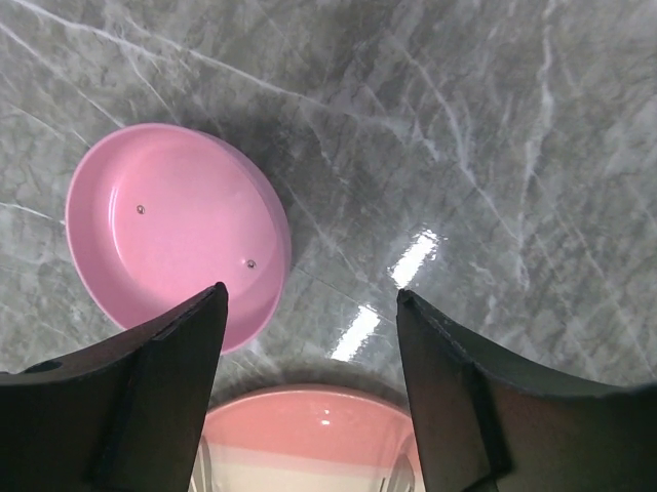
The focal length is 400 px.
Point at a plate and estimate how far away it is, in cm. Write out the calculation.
Pixel: (171, 214)
Edges: (66, 207), (289, 260)
Apparent span = sqrt((289 - 66)**2 + (260 - 207)**2) = 229 px
Physical span ~ 11.0 cm
Distance from the camera = focal length * physical span / apparent span = 400 * 11.0 / 229 = 19.2 cm
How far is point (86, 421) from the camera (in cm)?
6.4
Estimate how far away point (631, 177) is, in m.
0.201
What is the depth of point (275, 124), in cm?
19.5
